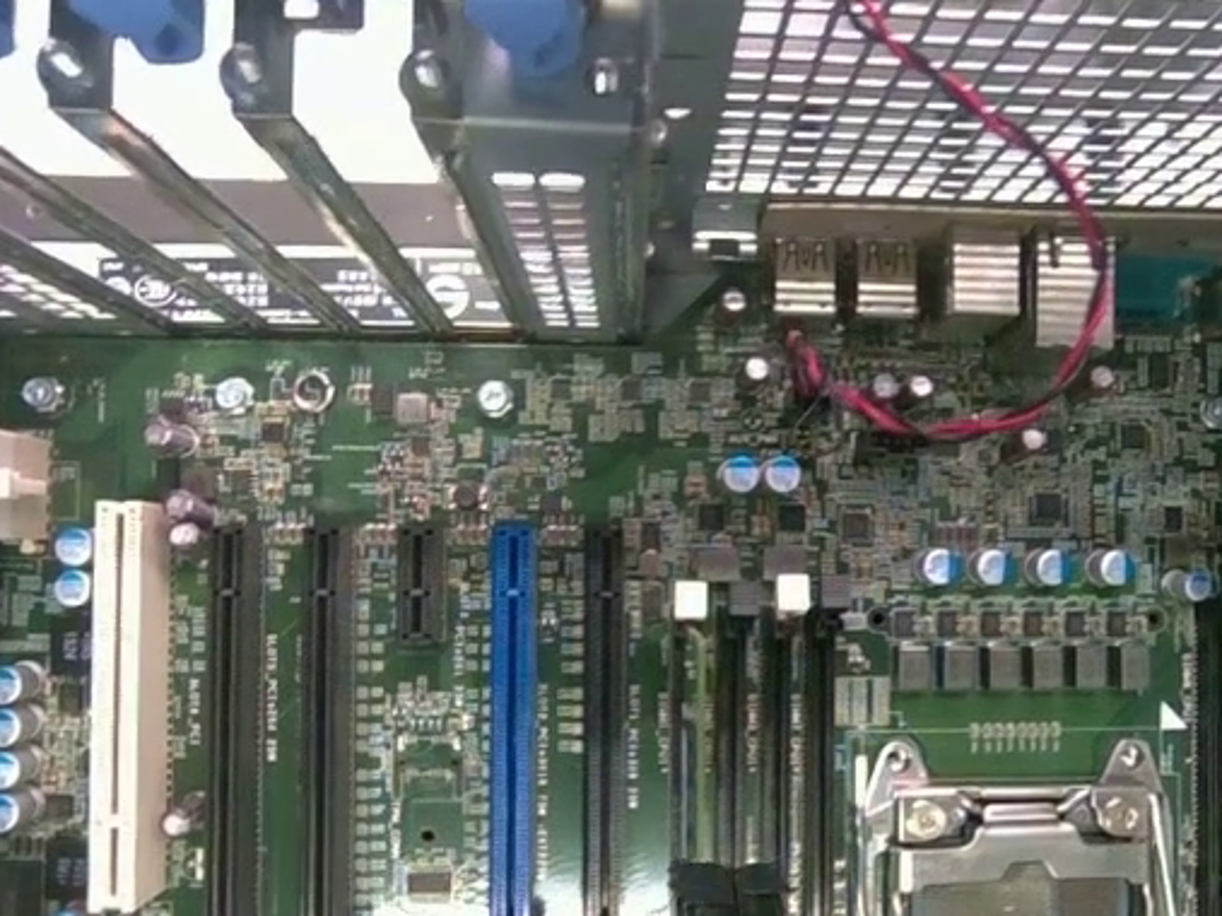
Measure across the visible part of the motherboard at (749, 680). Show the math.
True size ≈ 26.8 cm
Edge pixels: (40, 724), (1198, 653)
Size in pixels = √((1198 - 40)² + (724 - 653)²) = 1160 px
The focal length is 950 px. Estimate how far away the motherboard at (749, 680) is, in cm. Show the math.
Distance from the camera = focal length · true size / size in pixels = 950 · 26.8 / 1160 = 21.9 cm
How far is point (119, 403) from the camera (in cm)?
21.4
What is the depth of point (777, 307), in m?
0.207
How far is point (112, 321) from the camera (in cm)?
20.4
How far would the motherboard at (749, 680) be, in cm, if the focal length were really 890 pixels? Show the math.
Distance from the camera = focal length · true size / size in pixels = 890 · 26.8 / 1160 = 20.6 cm
